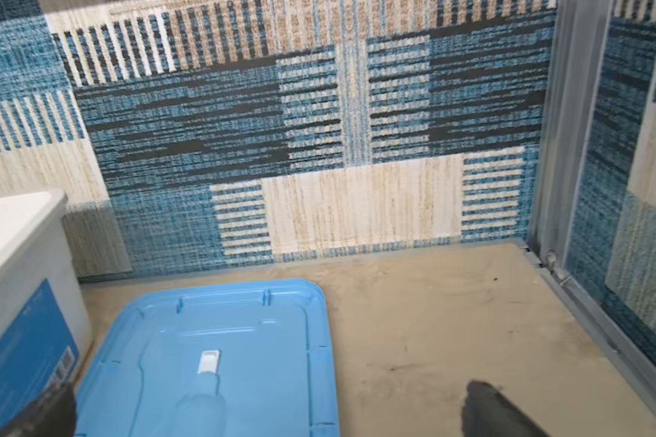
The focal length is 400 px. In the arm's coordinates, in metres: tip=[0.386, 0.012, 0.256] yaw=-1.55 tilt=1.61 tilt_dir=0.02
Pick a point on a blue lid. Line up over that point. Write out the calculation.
Blue lid: at (207, 434)
Spot straight below the gripper: below the image
Error right in the image ≈ -0.093 m
Error up in the image ≈ 0.162 m
Image right, in the arm's axes = (cos(yaw), sin(yaw)) = (cos(-1.55), sin(-1.55)) = (0.021, -1.000)
Image up, in the arm's axes = (-sin(yaw), cos(yaw)) = (1.000, 0.021)
Move = error right × image right + error up × image up = -0.093 × (0.021, -1.000) + 0.162 × (1.000, 0.021) = (0.160, 0.096) m
Target = tip + move = (0.386, 0.012) + (0.160, 0.096) = (0.546, 0.108) m
Distance to move = √(0.160² + 0.096²) = 0.187 m
Lined up before moving (within 0.02 m)? 0.187 ≥ 0.02, so no
